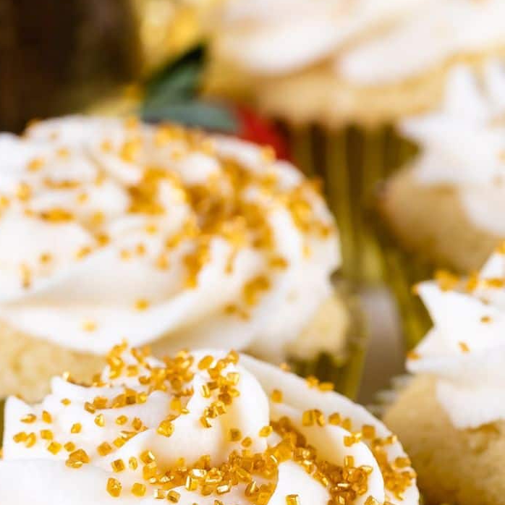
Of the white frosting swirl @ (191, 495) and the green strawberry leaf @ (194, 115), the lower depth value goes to the white frosting swirl.
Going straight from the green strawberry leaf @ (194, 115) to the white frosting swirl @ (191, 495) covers 15.0 cm.
